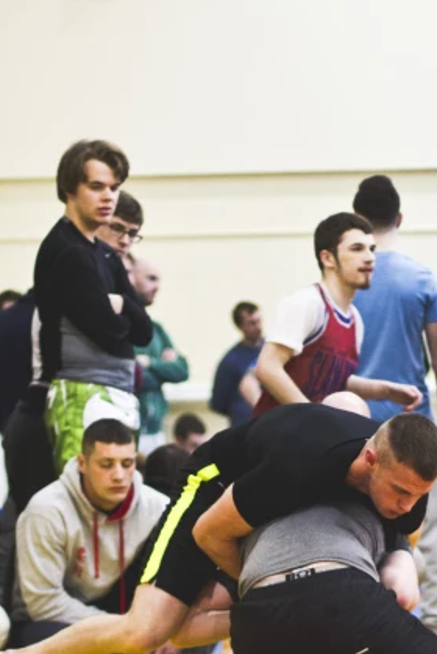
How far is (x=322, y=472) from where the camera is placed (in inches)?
246

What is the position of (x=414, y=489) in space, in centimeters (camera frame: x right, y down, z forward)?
(38, 31, 599)

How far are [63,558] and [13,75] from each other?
416 inches

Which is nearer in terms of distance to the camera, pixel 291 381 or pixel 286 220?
pixel 291 381

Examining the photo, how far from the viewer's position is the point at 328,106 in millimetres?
19987

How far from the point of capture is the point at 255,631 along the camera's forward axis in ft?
20.5

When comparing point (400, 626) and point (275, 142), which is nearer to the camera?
point (400, 626)

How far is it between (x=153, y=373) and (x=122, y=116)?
3.92 m

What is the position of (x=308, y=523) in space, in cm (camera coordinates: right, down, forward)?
(18, 40, 636)

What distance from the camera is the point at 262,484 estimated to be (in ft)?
20.7

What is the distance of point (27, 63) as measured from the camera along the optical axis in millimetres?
20237

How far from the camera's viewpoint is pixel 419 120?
19.9m

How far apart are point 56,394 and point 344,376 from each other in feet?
2.94

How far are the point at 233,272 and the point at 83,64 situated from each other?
166 centimetres

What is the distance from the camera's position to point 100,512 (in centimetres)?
988

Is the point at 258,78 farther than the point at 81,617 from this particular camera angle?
Yes

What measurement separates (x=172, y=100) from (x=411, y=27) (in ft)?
5.25

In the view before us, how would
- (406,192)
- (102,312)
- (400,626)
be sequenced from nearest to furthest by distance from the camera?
1. (400,626)
2. (102,312)
3. (406,192)

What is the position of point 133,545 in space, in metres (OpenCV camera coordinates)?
(-0.27, 0.70, 10.05)

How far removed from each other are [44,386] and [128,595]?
0.76 m

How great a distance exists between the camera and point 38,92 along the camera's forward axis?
66.3 feet

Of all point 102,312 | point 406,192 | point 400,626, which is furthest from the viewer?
point 406,192

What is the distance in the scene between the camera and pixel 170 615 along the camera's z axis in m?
7.13
